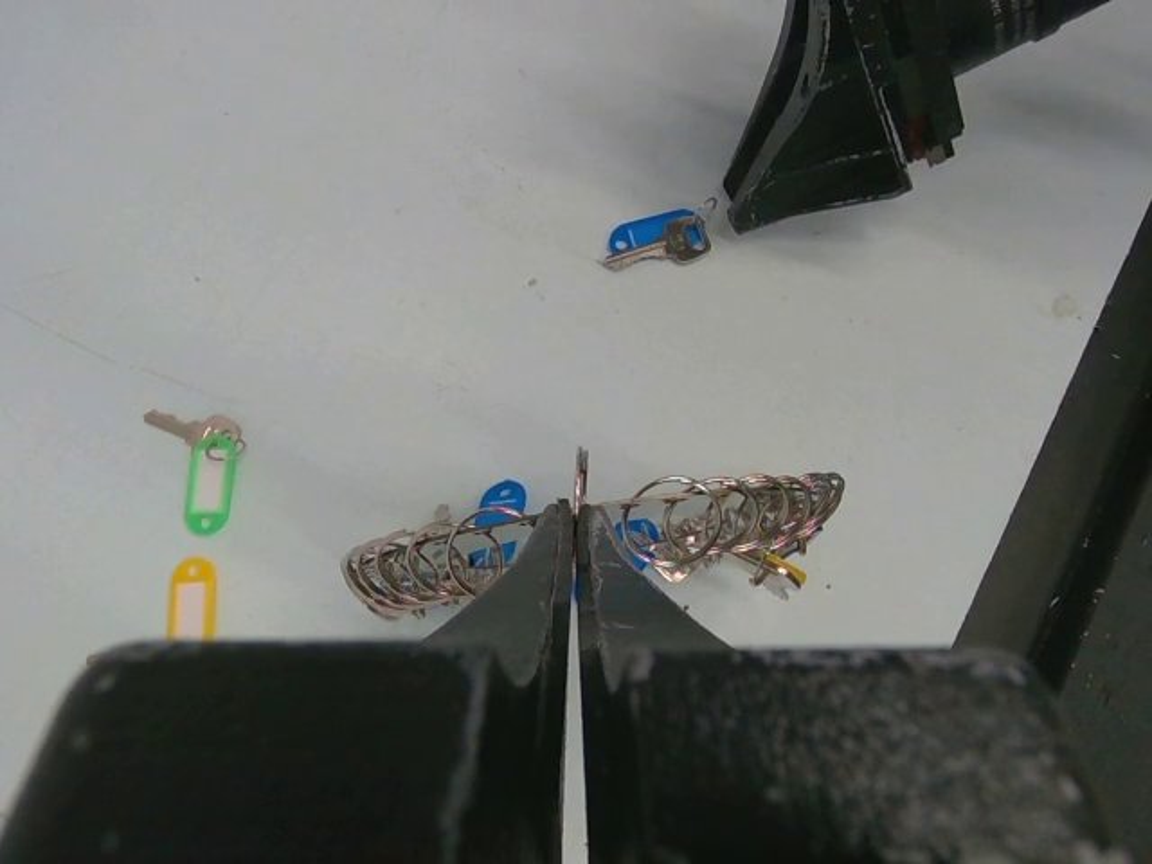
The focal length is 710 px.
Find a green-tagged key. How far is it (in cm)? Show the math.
Position in the image: (213, 454)
Opposite edges: (204, 535), (216, 434)
Apparent span = √((216 - 204)² + (535 - 434)²) = 102 px
Actual span ≈ 5.0 cm
Depth = focal length · actual span / apparent span = 710 · 5.0 / 102 = 34.8 cm
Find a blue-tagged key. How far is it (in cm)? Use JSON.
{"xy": [510, 494], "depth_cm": 32.7}
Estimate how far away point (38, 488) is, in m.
0.349
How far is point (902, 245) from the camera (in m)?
0.348
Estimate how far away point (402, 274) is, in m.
0.366
